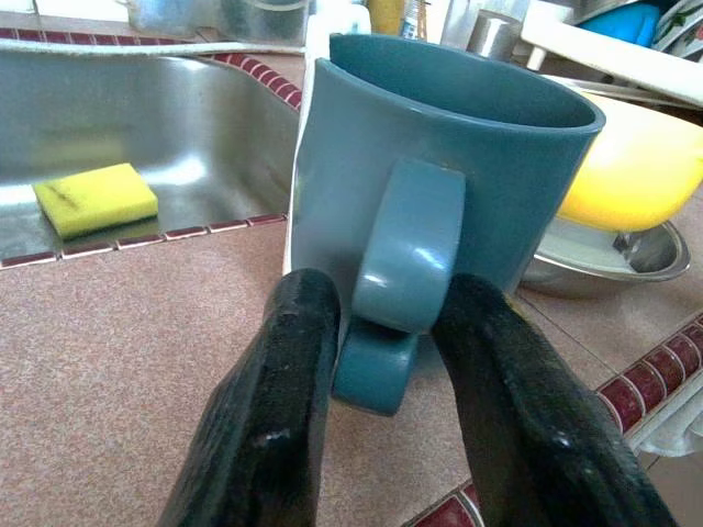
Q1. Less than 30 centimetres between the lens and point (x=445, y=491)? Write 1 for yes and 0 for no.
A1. 1

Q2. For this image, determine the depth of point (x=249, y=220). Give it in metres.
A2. About 0.220 metres.

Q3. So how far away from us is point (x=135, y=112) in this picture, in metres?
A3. 0.448 metres from the camera.

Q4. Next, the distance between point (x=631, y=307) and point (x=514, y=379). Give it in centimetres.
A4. My estimate is 19.8 centimetres.

